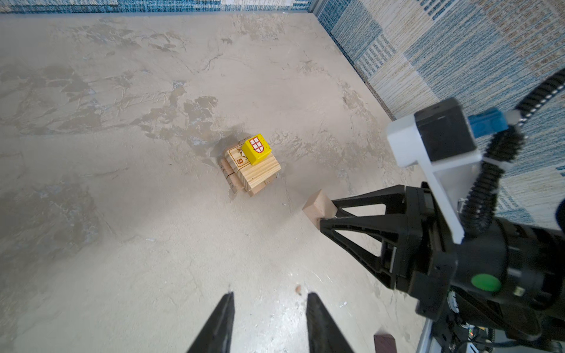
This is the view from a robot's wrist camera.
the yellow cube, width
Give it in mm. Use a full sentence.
The width across the yellow cube works out to 34 millimeters.
